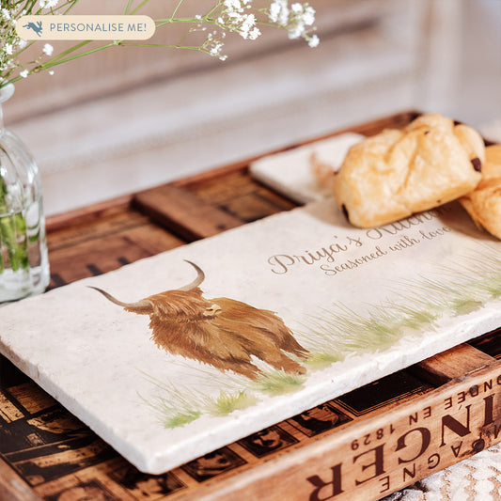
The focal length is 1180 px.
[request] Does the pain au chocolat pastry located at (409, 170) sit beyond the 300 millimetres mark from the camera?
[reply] Yep.
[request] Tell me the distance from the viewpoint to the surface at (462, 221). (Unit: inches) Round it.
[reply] 29 inches.
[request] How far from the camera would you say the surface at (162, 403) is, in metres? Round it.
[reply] 0.58 metres.
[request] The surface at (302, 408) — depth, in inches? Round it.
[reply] 23 inches.
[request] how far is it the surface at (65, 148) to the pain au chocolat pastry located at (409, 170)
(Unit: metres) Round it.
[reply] 0.43 metres.
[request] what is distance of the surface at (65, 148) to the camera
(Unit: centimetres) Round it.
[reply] 105 centimetres.
